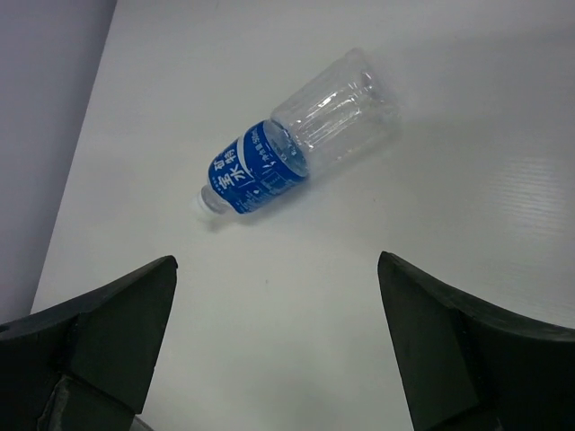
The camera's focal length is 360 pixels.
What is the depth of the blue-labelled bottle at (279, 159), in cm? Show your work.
Real size: about 21.3 cm
Opposite edges: (198, 217), (385, 84)
Size in the image = sqrt((385 - 198)^2 + (217 - 84)^2) = 229 px
Depth = focal length * real size / size in the image = 360 * 21.3 / 229 = 33.5 cm
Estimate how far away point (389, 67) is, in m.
0.31
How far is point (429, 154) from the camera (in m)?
0.28
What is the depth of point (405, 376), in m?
0.12
